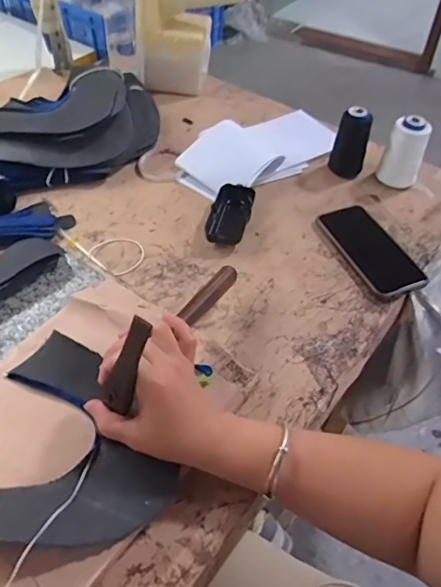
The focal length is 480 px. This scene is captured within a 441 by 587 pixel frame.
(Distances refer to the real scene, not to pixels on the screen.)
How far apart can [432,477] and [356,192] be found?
0.432 m

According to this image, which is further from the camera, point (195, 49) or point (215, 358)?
point (195, 49)

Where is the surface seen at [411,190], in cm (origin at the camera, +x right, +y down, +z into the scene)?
(28.4, -15.7, 72.8)

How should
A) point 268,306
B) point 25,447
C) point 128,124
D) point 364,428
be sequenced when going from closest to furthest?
point 25,447 < point 268,306 < point 128,124 < point 364,428

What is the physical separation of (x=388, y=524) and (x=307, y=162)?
528mm

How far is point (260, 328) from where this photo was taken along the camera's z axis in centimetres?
56.7

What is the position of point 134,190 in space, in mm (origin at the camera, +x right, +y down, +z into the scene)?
(-130, -157, 713)

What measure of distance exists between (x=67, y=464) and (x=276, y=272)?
32.7cm

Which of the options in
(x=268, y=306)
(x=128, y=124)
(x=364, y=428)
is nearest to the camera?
(x=268, y=306)

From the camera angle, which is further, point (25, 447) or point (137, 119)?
point (137, 119)

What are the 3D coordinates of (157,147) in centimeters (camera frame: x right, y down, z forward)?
(-10.5, -24.2, 77.2)

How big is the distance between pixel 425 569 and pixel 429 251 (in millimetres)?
385

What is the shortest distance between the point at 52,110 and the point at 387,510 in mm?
650

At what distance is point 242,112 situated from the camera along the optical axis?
912 millimetres

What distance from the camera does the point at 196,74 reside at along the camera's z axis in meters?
0.862

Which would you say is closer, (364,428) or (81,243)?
(81,243)

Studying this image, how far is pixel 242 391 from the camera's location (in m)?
0.492

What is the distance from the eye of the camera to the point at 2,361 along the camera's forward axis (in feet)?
1.640

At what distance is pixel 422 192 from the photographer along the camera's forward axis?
0.730 m

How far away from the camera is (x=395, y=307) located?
596 millimetres

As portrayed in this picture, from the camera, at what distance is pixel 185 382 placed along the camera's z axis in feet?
1.382

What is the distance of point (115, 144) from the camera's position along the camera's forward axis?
0.703 metres

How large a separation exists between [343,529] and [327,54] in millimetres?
2651
